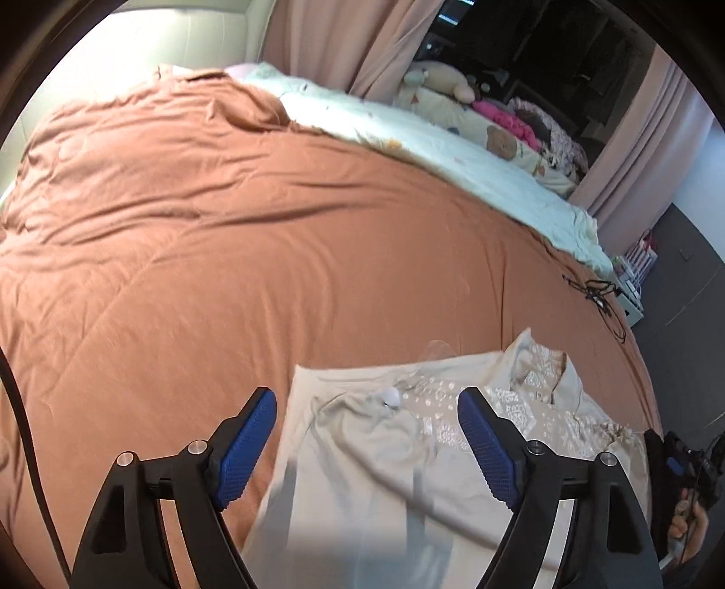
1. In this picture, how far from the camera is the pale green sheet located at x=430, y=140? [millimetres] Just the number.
738
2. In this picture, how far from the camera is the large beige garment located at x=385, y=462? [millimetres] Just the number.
196
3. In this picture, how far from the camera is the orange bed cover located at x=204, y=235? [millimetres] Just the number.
302
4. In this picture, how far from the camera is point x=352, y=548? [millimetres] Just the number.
150
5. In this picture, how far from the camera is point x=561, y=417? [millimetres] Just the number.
302
